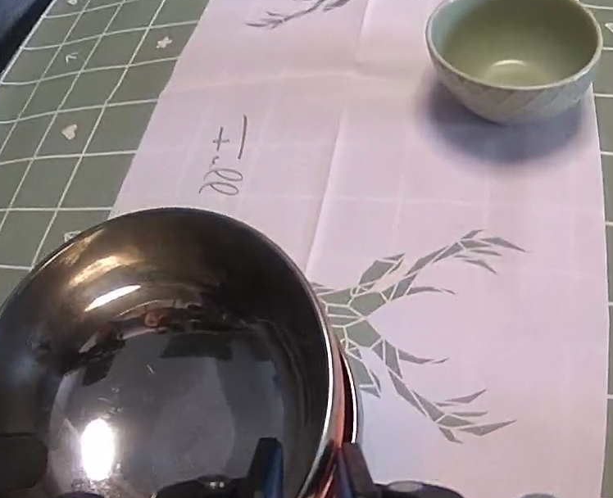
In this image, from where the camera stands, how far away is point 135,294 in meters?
0.202

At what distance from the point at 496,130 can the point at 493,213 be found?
5.9 cm

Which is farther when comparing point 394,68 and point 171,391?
point 394,68

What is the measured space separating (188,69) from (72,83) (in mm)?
114

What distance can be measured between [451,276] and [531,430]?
0.087 metres

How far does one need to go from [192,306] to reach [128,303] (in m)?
0.022

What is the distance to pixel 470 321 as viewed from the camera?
0.284 meters

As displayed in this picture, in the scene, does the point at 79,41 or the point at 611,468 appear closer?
the point at 611,468

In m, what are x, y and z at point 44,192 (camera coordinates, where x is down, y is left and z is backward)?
(-0.044, 0.188, -0.415)

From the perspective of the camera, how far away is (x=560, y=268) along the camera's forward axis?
28.6 centimetres

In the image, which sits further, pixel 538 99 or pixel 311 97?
pixel 311 97

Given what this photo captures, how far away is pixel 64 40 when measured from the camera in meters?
0.525

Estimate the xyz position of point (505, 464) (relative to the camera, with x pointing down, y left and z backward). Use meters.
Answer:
(0.092, -0.086, -0.244)

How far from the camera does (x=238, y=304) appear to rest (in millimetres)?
195

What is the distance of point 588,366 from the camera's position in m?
0.257

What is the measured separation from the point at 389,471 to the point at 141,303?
0.133 metres

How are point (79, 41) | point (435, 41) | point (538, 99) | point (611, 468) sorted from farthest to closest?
point (79, 41) → point (435, 41) → point (538, 99) → point (611, 468)

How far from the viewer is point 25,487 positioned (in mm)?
163

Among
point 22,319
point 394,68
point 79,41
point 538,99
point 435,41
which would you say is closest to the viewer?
point 22,319

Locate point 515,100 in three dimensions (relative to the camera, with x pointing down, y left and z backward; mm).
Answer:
(-76, -104, -290)

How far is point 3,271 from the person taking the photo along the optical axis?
15.20 inches

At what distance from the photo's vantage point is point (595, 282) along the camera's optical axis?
10.91 inches

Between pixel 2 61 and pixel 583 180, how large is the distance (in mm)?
560
